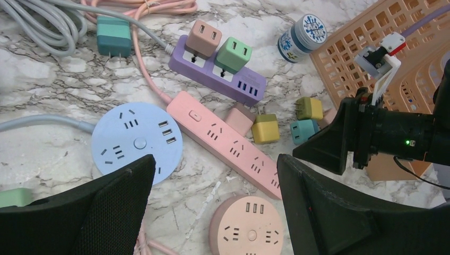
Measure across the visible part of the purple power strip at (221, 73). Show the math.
Physical span ~ 15.7 cm
Opposite edges: (174, 50), (263, 94)
Apparent span = sqrt((263 - 174)**2 + (94 - 50)**2) = 99 px
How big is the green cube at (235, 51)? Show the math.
Physical span ~ 4.9 cm
Opposite edges: (225, 70), (241, 42)
Apparent span = sqrt((241 - 225)**2 + (70 - 42)**2) = 32 px
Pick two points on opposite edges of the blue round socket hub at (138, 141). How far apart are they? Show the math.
Physical span ~ 10.7 cm
Opposite edges: (93, 132), (182, 150)
Apparent span = sqrt((182 - 93)**2 + (150 - 132)**2) = 91 px
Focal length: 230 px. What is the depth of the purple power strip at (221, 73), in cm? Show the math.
Distance = focal length * physical span / apparent span = 230 * 15.7 / 99 = 36.5 cm
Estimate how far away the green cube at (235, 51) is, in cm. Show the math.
Distance = focal length * physical span / apparent span = 230 * 4.9 / 32 = 35.2 cm
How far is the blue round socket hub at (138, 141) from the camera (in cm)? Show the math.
Distance = focal length * physical span / apparent span = 230 * 10.7 / 91 = 27.0 cm
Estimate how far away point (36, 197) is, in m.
0.251
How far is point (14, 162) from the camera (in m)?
0.250
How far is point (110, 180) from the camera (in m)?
0.096
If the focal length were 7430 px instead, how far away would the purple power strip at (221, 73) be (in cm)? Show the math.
Distance = focal length * physical span / apparent span = 7430 * 15.7 / 99 = 1178.3 cm
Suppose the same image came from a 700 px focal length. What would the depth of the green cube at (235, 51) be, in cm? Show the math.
Distance = focal length * physical span / apparent span = 700 * 4.9 / 32 = 107.2 cm
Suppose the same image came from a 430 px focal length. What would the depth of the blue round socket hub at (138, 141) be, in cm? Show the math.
Distance = focal length * physical span / apparent span = 430 * 10.7 / 91 = 50.6 cm
